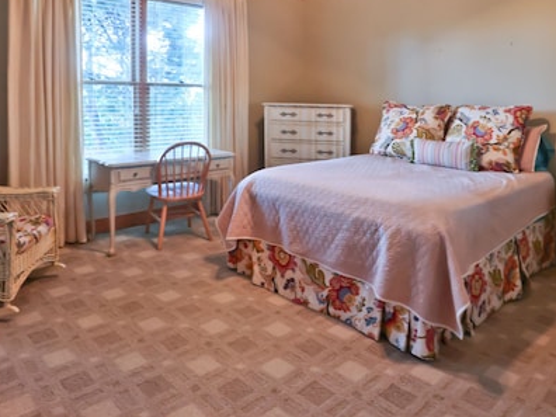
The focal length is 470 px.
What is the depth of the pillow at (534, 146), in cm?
351.2
